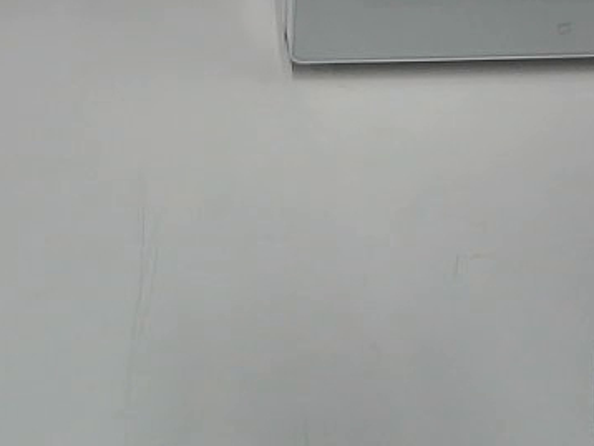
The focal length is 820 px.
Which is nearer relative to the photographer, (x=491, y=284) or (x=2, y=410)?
(x=2, y=410)

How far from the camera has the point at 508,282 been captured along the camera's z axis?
451 mm

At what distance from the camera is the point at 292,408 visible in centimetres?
40.4

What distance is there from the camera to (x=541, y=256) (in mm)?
462

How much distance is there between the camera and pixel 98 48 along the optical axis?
56.7 centimetres

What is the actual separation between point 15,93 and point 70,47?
0.056 meters

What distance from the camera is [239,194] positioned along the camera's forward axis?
0.487 m

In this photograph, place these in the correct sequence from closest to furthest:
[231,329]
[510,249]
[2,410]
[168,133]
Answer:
[2,410] < [231,329] < [510,249] < [168,133]

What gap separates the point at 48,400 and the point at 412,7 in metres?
0.310

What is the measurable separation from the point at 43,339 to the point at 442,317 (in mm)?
207

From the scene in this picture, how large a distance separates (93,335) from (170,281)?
5.0 cm

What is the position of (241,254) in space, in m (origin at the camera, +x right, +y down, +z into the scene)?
(-0.031, 0.018, 0.460)

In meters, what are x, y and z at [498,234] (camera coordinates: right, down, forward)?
(0.115, 0.006, 0.471)

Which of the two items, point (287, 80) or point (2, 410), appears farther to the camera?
point (287, 80)

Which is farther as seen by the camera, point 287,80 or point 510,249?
point 287,80

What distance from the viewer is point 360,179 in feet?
1.626

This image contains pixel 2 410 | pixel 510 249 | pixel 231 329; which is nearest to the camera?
pixel 2 410

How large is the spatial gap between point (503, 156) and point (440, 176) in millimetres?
44

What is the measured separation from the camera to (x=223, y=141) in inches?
20.22

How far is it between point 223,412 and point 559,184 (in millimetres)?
242

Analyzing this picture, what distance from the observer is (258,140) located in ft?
1.689

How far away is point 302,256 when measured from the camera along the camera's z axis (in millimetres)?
460

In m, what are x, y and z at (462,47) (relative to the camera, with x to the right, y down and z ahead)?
(0.109, -0.116, 0.537)
